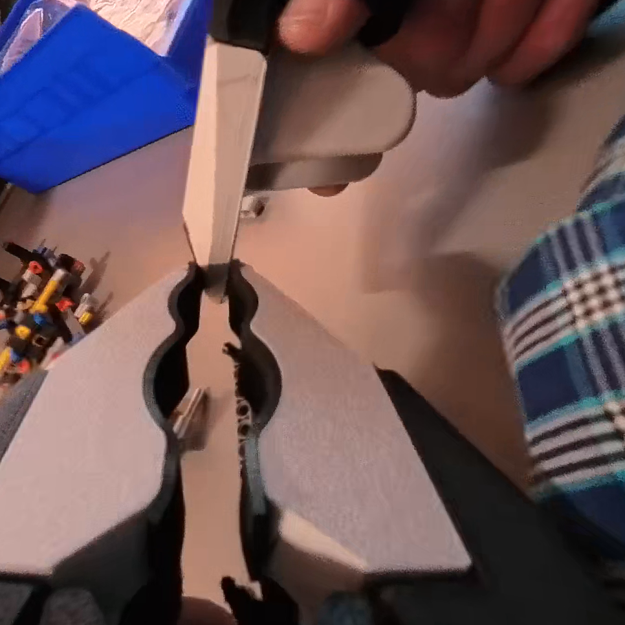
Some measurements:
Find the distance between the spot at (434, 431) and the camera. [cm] 8.7 cm
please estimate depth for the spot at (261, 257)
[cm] 24.3 cm
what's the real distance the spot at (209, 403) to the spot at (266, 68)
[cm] 13.1 cm
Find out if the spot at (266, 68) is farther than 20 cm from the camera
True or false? false
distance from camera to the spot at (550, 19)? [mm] 168 mm
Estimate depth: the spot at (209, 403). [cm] 21.4 cm
